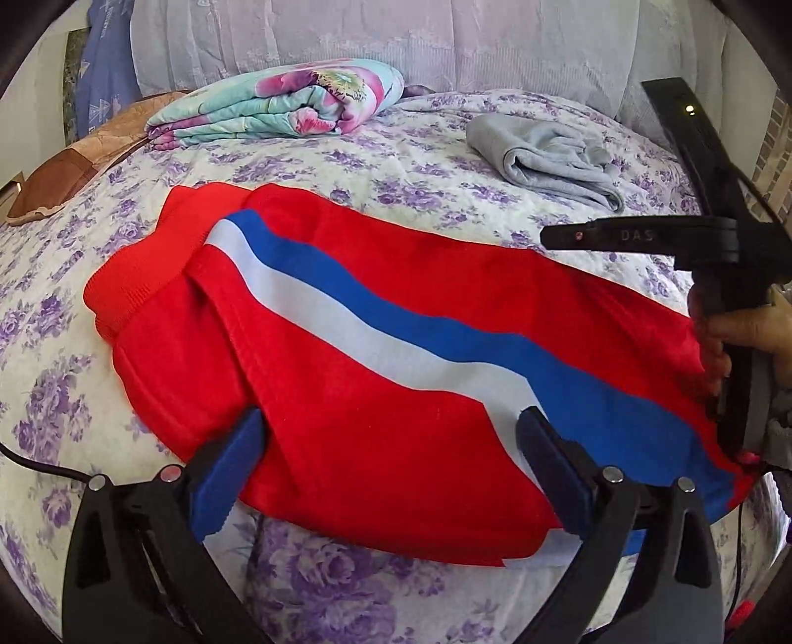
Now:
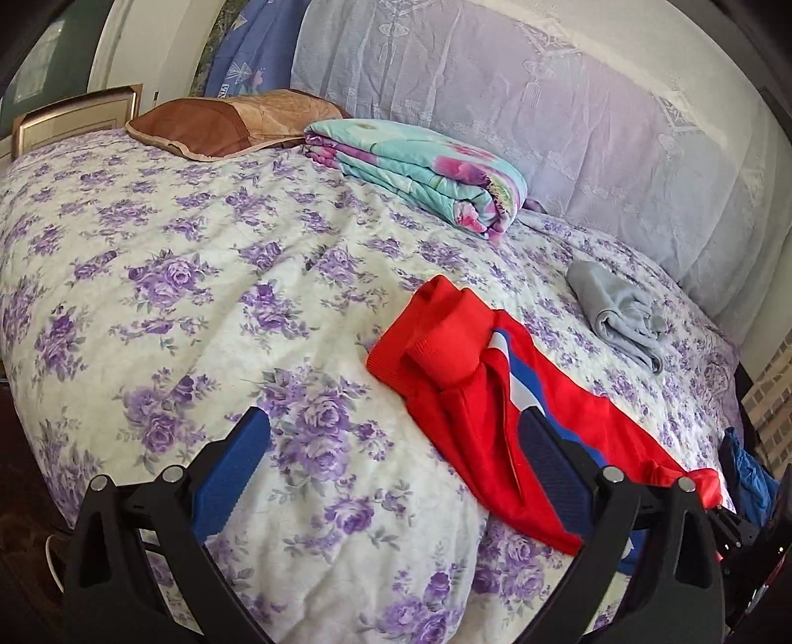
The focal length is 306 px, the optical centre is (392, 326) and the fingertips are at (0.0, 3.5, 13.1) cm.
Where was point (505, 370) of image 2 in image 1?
[218, 271]
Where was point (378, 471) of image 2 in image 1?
[78, 454]
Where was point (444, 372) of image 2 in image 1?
[108, 308]
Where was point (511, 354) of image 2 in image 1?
[264, 240]
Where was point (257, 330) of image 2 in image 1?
[37, 342]
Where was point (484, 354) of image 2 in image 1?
[193, 260]
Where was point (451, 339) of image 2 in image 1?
[131, 259]
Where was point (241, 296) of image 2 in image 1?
[29, 319]
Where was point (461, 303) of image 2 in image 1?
[183, 205]
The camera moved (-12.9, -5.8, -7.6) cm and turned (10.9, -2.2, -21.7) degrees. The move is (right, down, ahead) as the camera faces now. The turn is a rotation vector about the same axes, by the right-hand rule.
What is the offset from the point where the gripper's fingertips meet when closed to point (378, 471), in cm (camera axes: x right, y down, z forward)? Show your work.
Same point in image 1: (78, 454)
Lens distortion: too large to triangulate
Depth ≈ 13.7 cm
Right of the camera ≈ -0.7 cm
Down from the camera ≈ 7.1 cm
From the fingertips = (right, down, depth) − fingertips = (-0.7, 7.1, 13.7) − (0.0, 3.5, 13.1) = (-0.7, 3.6, 0.6) cm
Would the fingertips close on that exact spot? no
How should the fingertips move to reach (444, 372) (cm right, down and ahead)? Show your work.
Same point in image 1: (108, 308)
Lens distortion: too large to triangulate
Depth ≈ 16.5 cm
Right of the camera = (x − centre x) × depth / focal length = (444 − 392) × 16.5 / 306 = 2.8 cm
Down from the camera = (y − centre y) × depth / focal length = (372 − 326) × 16.5 / 306 = 2.5 cm
From the fingertips = (right, down, depth) − fingertips = (2.8, 2.5, 16.5) − (0.0, 3.5, 13.1) = (2.8, -1.0, 3.4) cm
Would the fingertips close on that exact spot? no
